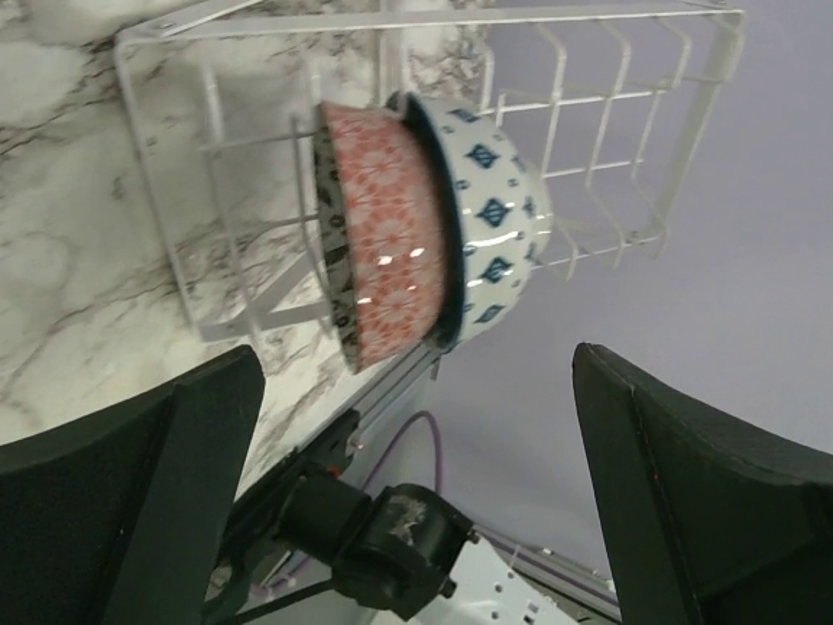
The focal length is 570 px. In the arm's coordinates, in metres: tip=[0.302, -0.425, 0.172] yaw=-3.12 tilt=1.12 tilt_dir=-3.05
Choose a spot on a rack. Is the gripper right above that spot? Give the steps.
Rack: at (227, 75)
Where the gripper would land: (18, 198)
Gap right in the image ~ 0.106 m
Gap up in the image ~ -0.002 m
Image right, in the arm's axes = (cos(yaw), sin(yaw)) = (cos(-3.12), sin(-3.12)) = (-1.000, -0.022)
Image up, in the arm's axes = (-sin(yaw), cos(yaw)) = (0.022, -1.000)
Move = gap right * image right + gap up * image up = 0.106 * (-1.000, -0.022) + (-0.002) * (0.022, -1.000) = (-0.106, 0.000) m
New position = tip + move = (0.302, -0.425) + (-0.106, 0.000) = (0.196, -0.425) m
Length of the move = sqrt((-0.106)**2 + 0.000**2) = 0.106 m
Lined up (within 0.02 m)? 0.106 >= 0.02, so no
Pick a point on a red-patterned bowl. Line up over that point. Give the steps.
Red-patterned bowl: at (385, 249)
Where the gripper would land: (18, 198)
Gap right in the image ~ 0.044 m
Gap up in the image ~ -0.013 m
Image right, in the arm's axes = (cos(yaw), sin(yaw)) = (cos(-3.12), sin(-3.12)) = (-1.000, -0.022)
Image up, in the arm's axes = (-sin(yaw), cos(yaw)) = (0.022, -1.000)
Move = gap right * image right + gap up * image up = 0.044 * (-1.000, -0.022) + (-0.013) * (0.022, -1.000) = (-0.044, 0.012) m
New position = tip + move = (0.302, -0.425) + (-0.044, 0.012) = (0.258, -0.413) m
Length of the move = sqrt((-0.044)**2 + 0.012**2) = 0.046 m
Already lined up (within 0.02 m)? 0.046 >= 0.02, so no
